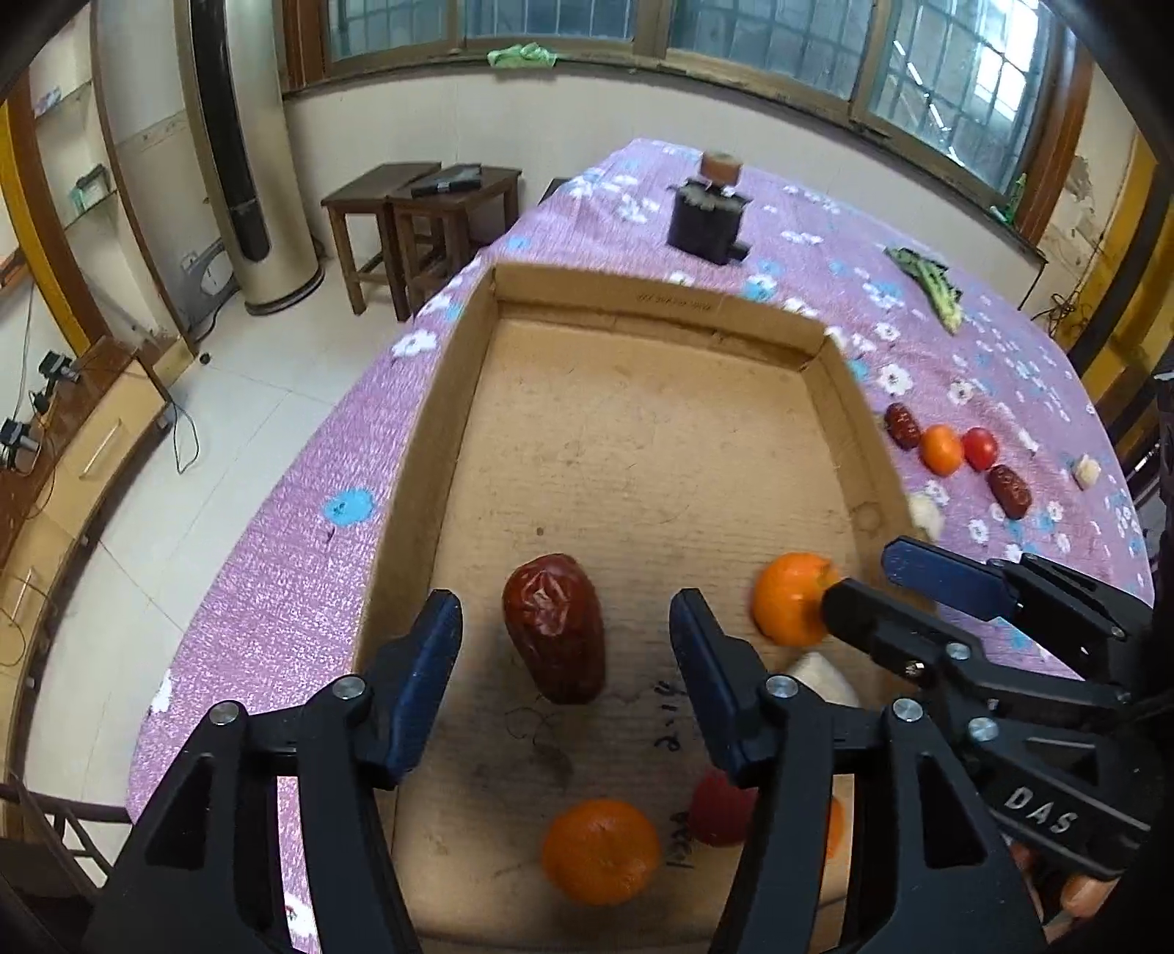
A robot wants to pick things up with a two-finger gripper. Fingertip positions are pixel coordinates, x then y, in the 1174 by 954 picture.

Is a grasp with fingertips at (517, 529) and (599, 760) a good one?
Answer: Yes

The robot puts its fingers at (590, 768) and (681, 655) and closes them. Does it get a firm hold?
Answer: No

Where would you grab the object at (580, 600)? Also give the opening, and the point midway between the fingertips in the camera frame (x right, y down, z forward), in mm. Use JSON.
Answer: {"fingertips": [[483, 663], [627, 617]], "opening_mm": 51, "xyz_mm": [-2, 53, 144]}

